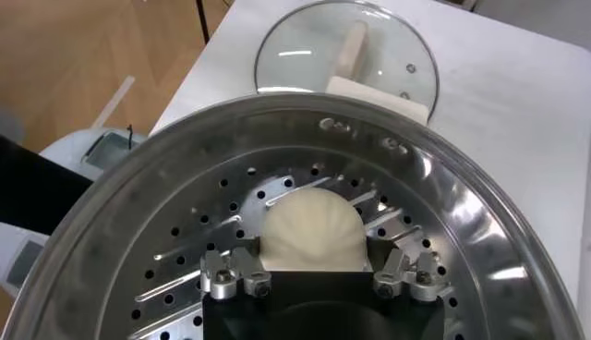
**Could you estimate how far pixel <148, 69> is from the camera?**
1.345m

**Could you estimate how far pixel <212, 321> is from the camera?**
0.128m

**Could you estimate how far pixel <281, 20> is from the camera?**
0.502m

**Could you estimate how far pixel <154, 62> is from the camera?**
1.359m

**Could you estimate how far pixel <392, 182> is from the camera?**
0.248m

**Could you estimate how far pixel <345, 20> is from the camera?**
0.505m

